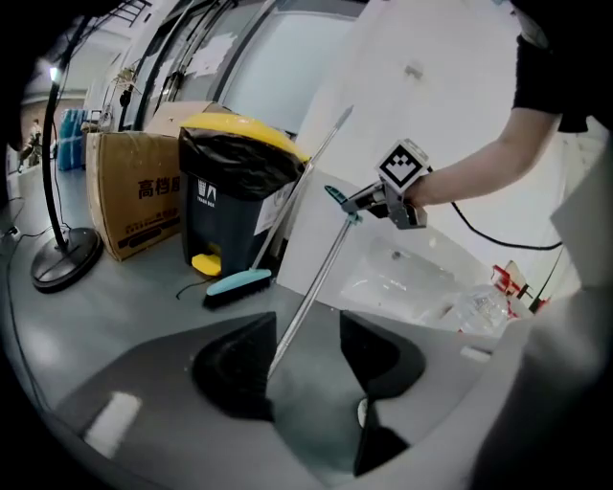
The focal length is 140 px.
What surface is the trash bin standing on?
Floor
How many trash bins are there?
Just one.
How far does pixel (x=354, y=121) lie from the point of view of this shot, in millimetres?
494 mm
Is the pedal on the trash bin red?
No, it's yellow.
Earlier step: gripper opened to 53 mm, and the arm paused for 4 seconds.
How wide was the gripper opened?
The gripper was opened to 53 mm.
